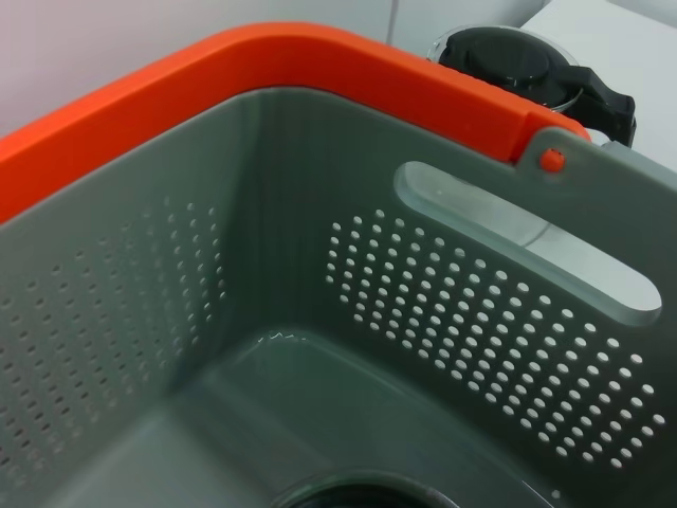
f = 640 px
Question: Let me know the depth of the point at (638, 321).
Answer: It's roughly 0.249 metres from the lens.

Question: How much extra depth does the point at (276, 385) have over the point at (108, 384)?
Answer: Depth difference is 0.064 metres.

Question: what is distance between the point at (212, 162) and the point at (276, 385)
Answer: I get 0.150 metres.

Question: depth from camera for the point at (198, 176)
Answer: Looks like 0.269 metres.

Question: Tell which is farther away: the point at (80, 142) or the point at (306, 148).
Answer: That would be the point at (306, 148).

